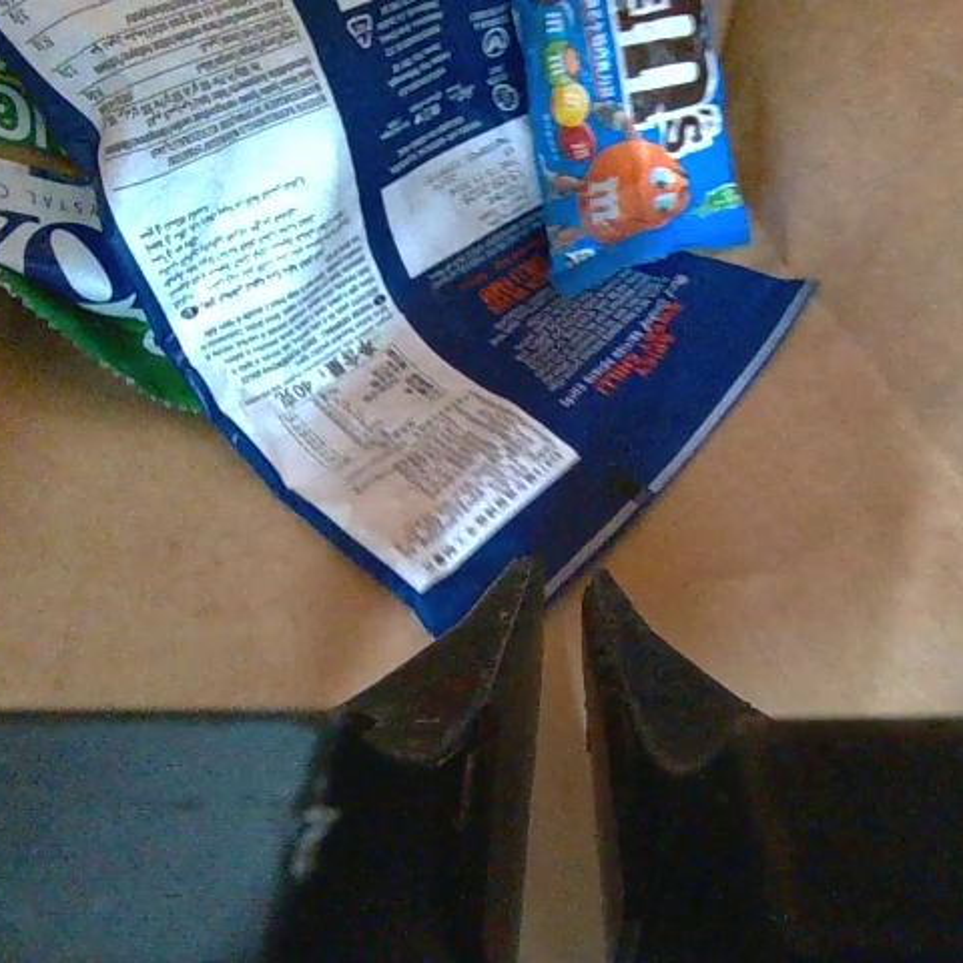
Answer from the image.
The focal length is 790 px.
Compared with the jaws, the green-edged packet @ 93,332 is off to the left.
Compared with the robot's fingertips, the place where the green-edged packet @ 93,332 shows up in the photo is higher.
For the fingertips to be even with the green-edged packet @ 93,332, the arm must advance 0.056 m.
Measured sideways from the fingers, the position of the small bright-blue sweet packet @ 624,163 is 0.016 m to the right.
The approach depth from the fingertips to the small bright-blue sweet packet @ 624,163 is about 0.130 m.
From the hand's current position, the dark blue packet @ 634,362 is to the right.
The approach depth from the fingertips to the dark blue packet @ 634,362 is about 0.085 m.
